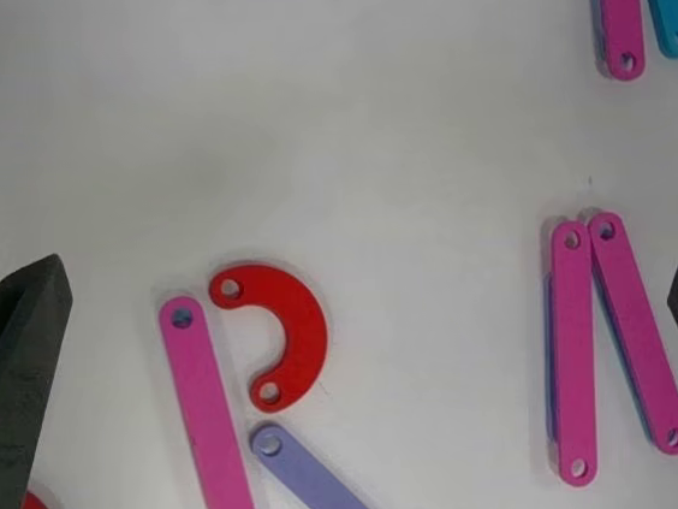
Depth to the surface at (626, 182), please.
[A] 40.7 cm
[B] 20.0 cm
[A] 40.7 cm
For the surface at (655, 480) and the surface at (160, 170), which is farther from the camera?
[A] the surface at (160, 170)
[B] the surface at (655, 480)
[B] the surface at (655, 480)
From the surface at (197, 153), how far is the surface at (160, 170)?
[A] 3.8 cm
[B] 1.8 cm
[B] 1.8 cm
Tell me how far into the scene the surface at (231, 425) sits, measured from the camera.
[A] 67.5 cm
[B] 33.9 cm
[B] 33.9 cm
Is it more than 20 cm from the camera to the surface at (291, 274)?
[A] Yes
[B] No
[A] Yes
